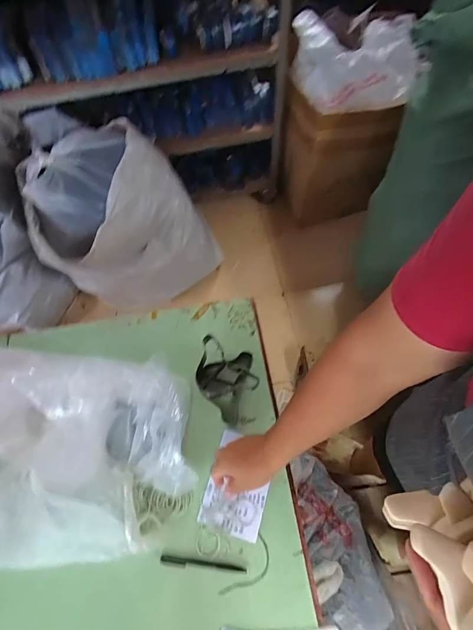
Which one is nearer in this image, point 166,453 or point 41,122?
point 166,453

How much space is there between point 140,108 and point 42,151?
1.203ft

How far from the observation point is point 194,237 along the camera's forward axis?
1.508 meters

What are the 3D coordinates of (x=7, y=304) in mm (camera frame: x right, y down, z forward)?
(-886, -42, 1344)

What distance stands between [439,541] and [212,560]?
41.5 cm

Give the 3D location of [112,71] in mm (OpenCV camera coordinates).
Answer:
(-358, -703, 1000)

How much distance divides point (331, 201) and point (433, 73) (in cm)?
91.6

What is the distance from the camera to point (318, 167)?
1.432 metres

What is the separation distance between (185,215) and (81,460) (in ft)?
3.511

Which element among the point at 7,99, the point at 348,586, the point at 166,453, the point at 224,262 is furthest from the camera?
the point at 224,262

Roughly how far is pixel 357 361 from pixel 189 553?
0.434 m

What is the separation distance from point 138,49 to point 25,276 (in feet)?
2.873

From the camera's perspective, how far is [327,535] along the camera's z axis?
26.20 inches

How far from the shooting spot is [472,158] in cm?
89.4

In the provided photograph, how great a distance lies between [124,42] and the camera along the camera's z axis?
1046mm

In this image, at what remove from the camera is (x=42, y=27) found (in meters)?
0.896

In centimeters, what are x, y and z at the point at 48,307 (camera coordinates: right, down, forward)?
(-81.6, -3.4, 150.1)

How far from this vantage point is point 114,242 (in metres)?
1.187

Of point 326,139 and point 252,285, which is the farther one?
point 252,285

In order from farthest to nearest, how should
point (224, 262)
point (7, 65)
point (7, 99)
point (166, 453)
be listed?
point (224, 262) → point (7, 99) → point (7, 65) → point (166, 453)

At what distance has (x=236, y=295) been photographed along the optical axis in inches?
75.31

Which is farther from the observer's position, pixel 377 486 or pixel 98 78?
pixel 377 486

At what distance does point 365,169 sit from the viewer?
1.486 meters
